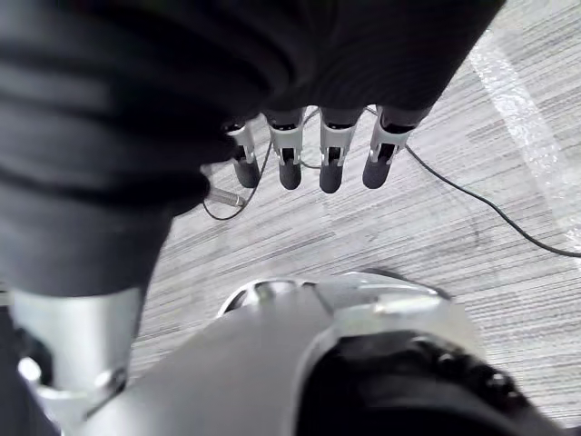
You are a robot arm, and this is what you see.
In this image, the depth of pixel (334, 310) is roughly 20.7 centimetres.
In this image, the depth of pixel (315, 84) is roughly 7.8 centimetres.
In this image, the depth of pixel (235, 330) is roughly 16.7 centimetres.
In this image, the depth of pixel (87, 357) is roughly 10.6 centimetres.
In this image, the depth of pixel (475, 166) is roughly 53.4 centimetres.
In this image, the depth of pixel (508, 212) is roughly 50.5 centimetres.
